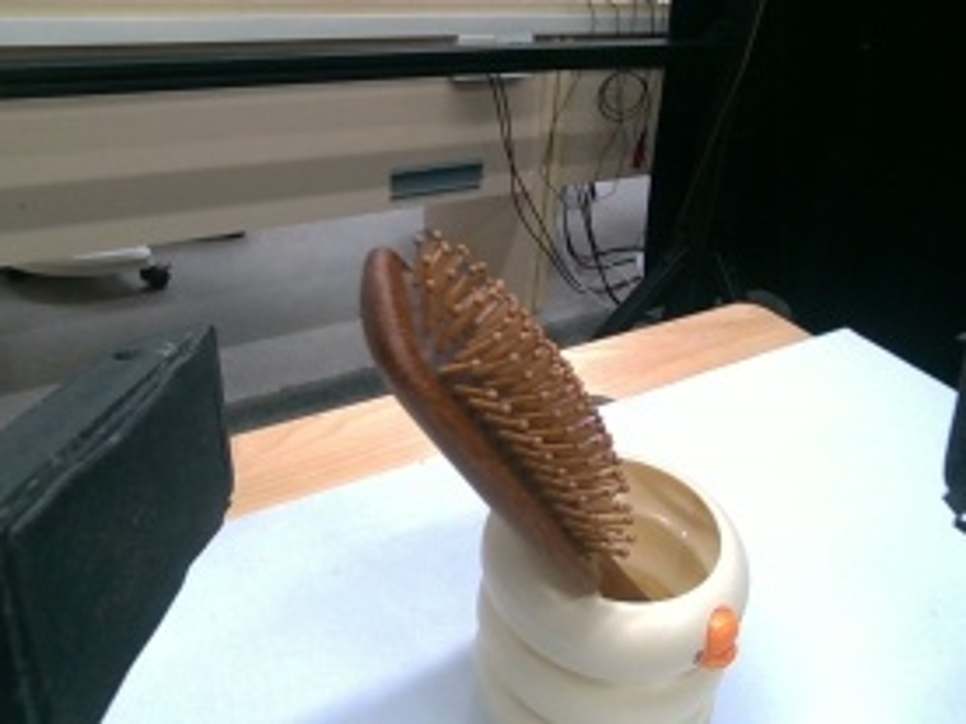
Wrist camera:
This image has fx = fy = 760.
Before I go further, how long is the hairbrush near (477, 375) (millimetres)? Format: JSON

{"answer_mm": 125}

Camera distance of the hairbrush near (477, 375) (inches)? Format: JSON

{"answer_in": 8.1}

